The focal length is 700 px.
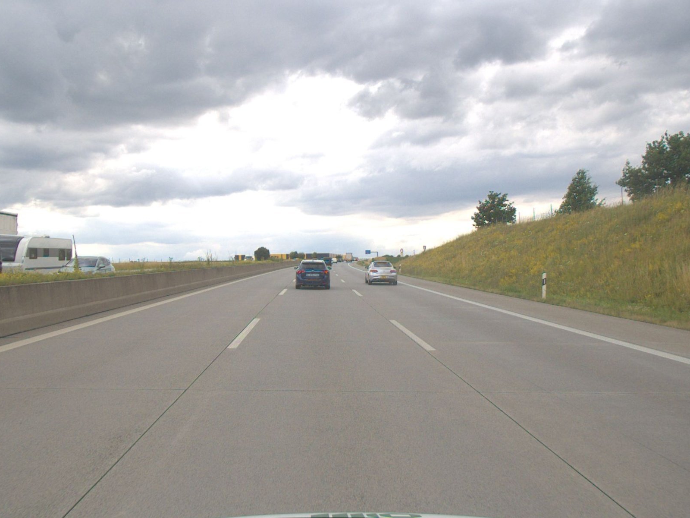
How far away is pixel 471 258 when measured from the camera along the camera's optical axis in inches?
2565

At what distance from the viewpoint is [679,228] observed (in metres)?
33.2

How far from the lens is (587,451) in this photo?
5788 mm

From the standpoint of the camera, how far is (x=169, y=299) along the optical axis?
25.4m

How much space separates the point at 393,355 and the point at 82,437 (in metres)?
6.14

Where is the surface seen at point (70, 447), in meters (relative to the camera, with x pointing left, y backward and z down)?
(2.24, -5.62, 1.46)

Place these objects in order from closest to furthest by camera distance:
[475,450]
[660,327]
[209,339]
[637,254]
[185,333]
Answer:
[475,450]
[209,339]
[185,333]
[660,327]
[637,254]

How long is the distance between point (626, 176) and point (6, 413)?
187 feet

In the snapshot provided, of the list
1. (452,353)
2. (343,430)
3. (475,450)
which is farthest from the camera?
(452,353)

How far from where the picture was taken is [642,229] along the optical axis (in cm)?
3748

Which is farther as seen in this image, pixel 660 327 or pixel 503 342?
pixel 660 327

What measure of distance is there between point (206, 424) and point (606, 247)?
115 feet

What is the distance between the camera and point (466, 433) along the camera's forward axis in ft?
20.4

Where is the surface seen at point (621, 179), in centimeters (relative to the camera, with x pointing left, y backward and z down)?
(-2238, -5685, -615)

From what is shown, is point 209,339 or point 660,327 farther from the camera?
point 660,327

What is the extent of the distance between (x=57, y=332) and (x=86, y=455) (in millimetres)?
9437

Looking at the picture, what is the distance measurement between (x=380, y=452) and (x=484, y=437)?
1057 mm

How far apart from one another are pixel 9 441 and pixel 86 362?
4.54 m

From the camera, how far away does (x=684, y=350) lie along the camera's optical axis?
40.6 feet

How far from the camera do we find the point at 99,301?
19.2 m

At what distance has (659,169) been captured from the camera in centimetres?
5381

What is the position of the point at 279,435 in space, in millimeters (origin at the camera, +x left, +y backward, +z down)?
(579, -6110, 1479)

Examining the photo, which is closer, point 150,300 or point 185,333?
point 185,333
